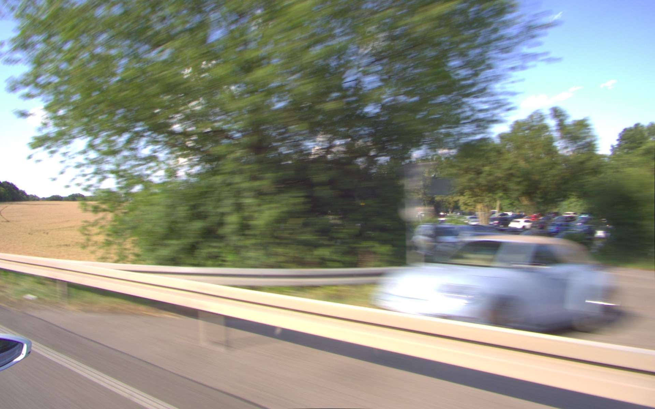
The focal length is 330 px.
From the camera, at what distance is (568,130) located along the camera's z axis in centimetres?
2387

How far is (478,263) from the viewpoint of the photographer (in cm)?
514

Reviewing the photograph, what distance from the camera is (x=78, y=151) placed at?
38.5ft

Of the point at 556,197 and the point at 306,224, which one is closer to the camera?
the point at 306,224

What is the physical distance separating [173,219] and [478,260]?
271 inches

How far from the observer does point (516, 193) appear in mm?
27856

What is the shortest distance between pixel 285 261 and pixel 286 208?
120cm

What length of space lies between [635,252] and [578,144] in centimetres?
1459

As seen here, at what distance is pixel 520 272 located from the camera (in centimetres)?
466

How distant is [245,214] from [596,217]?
15.6 metres

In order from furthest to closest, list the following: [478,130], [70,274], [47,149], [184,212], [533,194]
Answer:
1. [533,194]
2. [478,130]
3. [47,149]
4. [184,212]
5. [70,274]

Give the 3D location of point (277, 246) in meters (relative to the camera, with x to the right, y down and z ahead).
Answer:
(-1.18, 0.80, 7.78)

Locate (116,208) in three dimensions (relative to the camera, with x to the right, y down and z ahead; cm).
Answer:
(-787, -8, 1246)

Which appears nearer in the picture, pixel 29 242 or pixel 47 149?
pixel 47 149

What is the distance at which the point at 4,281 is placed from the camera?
24.7 ft

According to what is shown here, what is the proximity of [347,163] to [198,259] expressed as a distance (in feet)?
14.5

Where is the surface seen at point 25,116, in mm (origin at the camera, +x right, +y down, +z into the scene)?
(-6390, -1906, 7066)

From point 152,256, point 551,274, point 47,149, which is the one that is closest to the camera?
point 551,274

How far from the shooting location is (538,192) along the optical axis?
28505 mm

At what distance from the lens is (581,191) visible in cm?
2377

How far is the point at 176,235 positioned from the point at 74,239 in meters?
38.1

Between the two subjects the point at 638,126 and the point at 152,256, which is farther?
the point at 638,126

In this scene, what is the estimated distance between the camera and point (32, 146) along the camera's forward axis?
10893 mm
